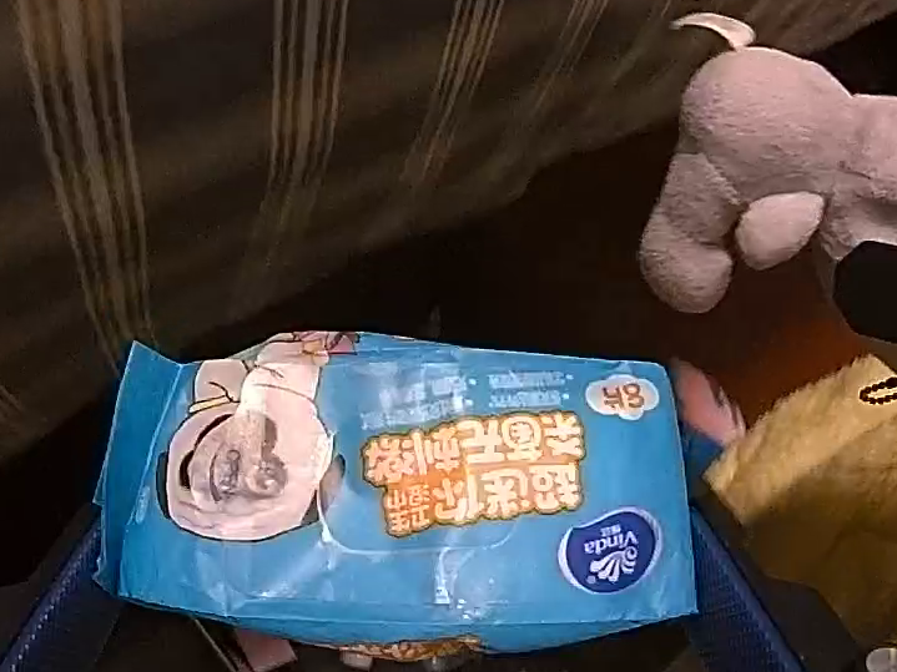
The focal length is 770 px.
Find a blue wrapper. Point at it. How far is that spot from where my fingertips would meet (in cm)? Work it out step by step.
Where the fingertips would meet: at (398, 506), depth: about 13.1 cm
Blue wrapper: at (320, 490), depth: about 10.2 cm
Ahead = object depth - fingertip depth = 10.2 - 13.1 = -2.9 cm
Right of the fingertips: about -1.1 cm
Down from the fingertips: about -1.0 cm
Straight-line distance = sqrt(ahead^2 + right^2 + down^2) = sqrt((-2.9)^2 + (-1.1)^2 + (-1.0)^2) = 3.3 cm
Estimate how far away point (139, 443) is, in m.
0.108
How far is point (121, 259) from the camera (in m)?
0.141
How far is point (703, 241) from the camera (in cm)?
15.4
